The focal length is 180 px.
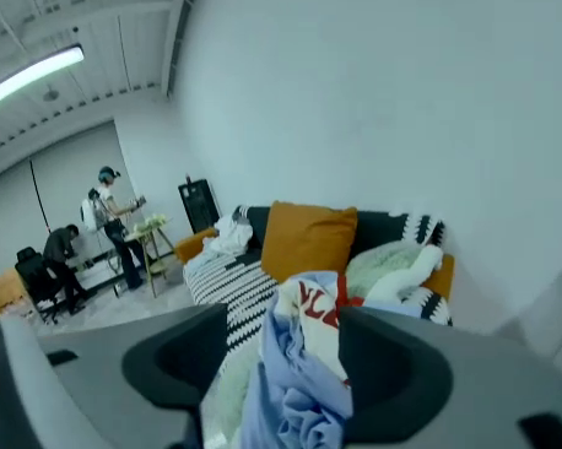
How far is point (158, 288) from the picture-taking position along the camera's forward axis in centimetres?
175.7

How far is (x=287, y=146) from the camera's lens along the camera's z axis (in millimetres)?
787

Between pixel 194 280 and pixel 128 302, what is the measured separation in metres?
1.375

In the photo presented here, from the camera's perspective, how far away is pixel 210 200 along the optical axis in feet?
7.098

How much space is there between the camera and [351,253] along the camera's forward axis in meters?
0.580

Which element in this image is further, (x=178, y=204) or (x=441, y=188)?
(x=178, y=204)

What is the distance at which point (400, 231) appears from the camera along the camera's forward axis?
0.462 m

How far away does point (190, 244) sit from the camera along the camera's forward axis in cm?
135.9

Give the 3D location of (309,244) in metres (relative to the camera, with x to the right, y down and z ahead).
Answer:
(0.088, 0.062, 0.558)

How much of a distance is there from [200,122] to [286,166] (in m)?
1.321

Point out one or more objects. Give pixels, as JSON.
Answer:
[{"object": "cloth", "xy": [297, 395]}]

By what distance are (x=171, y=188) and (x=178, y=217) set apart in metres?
0.438

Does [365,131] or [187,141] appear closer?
[365,131]

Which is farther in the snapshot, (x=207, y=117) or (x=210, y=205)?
(x=210, y=205)

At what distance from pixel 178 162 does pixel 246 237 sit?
1.939 meters

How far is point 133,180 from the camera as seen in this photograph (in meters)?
2.132

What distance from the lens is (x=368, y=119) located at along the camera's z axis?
459 millimetres

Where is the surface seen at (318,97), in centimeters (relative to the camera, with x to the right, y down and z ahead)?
(13.1, -44.1, 55.3)
